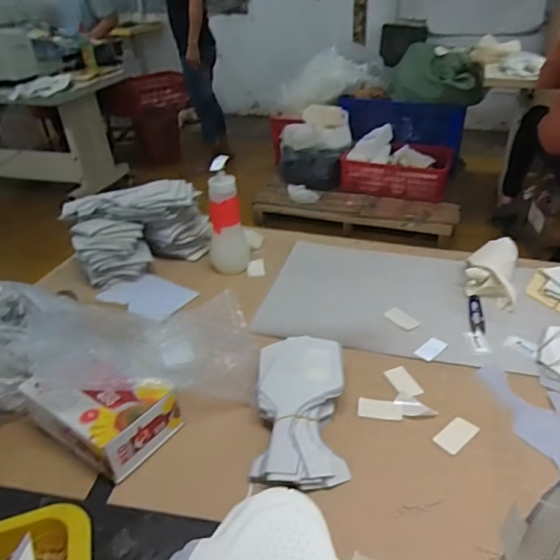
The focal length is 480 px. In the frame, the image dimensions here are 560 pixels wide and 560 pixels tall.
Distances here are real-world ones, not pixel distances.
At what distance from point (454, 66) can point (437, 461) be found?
229.8cm

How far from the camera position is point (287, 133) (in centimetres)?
250.1

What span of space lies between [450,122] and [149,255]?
6.790ft

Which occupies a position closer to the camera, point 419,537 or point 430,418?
point 419,537

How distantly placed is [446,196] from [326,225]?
60.0 cm

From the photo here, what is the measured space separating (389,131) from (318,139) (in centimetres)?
37.4

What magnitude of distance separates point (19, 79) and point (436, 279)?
1.97 m

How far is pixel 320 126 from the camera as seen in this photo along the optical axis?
2.45 metres

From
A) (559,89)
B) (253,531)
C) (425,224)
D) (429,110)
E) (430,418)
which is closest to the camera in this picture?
(253,531)

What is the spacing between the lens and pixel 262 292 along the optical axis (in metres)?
0.84

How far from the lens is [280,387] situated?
1.884 ft

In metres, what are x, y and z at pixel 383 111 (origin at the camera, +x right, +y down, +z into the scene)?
(0.540, -0.862, 2.556)

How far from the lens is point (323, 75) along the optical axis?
8.280 feet

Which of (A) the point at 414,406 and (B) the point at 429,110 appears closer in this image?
(A) the point at 414,406

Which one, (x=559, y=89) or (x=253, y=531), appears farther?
(x=559, y=89)

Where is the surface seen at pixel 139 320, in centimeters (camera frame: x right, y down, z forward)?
(-20.3, 6.1, 71.4)

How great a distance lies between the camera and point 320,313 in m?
0.75

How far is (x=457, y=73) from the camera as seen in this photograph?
2.35 m

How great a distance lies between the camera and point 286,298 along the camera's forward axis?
2.513ft

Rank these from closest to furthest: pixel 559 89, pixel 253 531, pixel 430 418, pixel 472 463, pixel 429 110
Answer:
pixel 253 531
pixel 472 463
pixel 430 418
pixel 559 89
pixel 429 110

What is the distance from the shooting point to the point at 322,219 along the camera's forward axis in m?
2.30

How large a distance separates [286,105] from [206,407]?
2.31 m

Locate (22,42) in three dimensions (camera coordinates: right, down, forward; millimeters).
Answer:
(-1065, -977, 2184)
